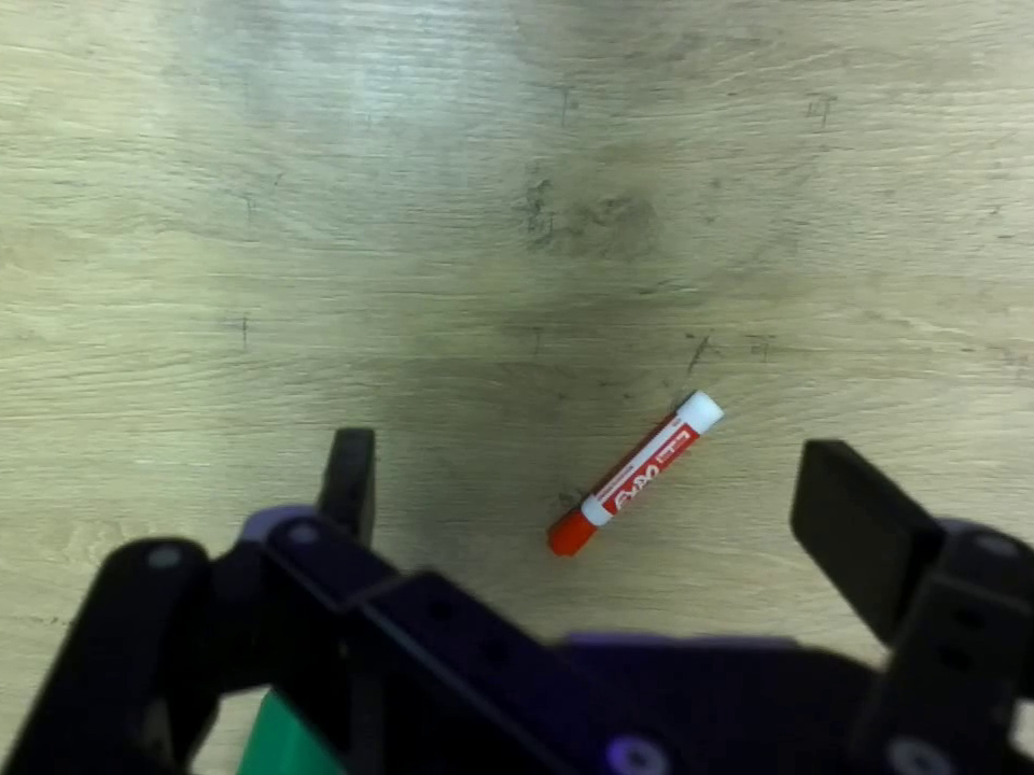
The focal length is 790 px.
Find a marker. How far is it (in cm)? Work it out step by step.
Pixel: (696, 416)
Endpoints: (552, 549), (712, 400)
Apparent size = √((712 - 552)² + (549 - 400)²) = 219 px
True size ≈ 12.1 cm
Depth = focal length × true size / apparent size = 790 × 12.1 / 219 = 43.6 cm
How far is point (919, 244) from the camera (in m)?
0.402
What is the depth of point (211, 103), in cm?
37.1
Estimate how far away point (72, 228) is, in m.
0.390
